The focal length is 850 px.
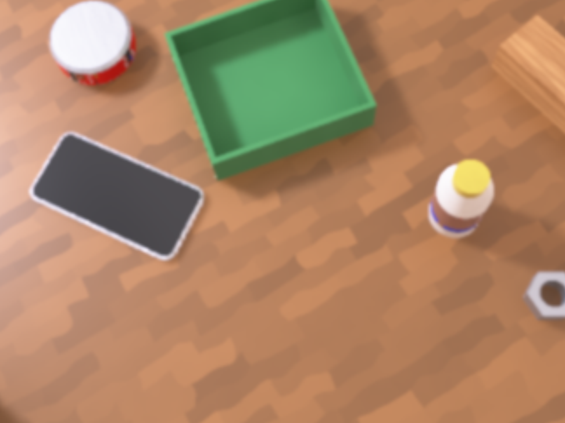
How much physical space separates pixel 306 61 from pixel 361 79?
8.1 centimetres

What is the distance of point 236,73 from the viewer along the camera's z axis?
859 millimetres

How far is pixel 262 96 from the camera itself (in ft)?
2.790

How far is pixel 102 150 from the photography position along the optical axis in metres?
0.833

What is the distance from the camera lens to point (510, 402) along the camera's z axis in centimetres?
75.4

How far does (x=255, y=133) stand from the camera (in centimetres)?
83.8

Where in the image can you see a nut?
[558, 284]

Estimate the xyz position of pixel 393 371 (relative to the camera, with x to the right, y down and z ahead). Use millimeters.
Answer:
(97, 140, 765)

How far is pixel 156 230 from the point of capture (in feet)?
2.642

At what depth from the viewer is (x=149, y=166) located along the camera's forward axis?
2.715 feet

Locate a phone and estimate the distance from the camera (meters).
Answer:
(117, 195), 0.818 meters

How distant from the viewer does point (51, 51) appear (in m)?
0.844

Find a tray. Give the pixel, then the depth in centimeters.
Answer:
(271,79), 85.6 centimeters

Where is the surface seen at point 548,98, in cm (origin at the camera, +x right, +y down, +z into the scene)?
(25.0, -10.7, 80.9)
